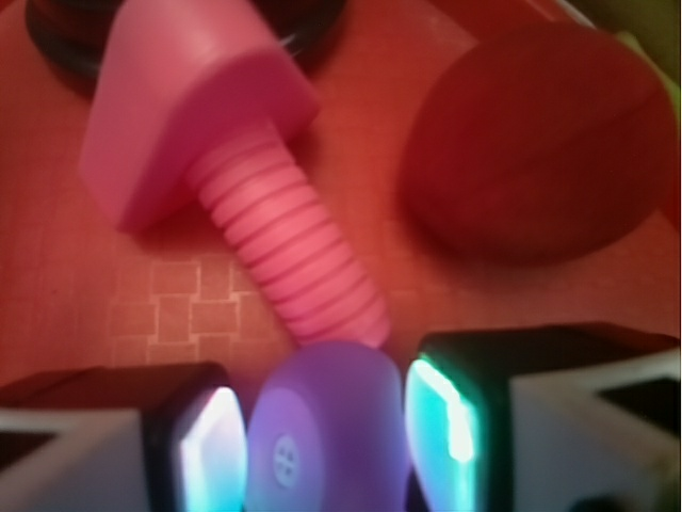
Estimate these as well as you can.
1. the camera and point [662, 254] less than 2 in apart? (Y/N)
N.
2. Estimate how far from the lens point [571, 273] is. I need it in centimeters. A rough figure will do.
It's 9 cm away.
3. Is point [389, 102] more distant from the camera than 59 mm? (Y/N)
Y.
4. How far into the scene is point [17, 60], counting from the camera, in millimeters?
83 mm, roughly.
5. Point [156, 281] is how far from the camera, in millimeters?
Estimated at 73 mm.
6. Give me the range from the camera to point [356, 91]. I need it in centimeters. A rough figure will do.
Point [356, 91] sits about 9 cm away.
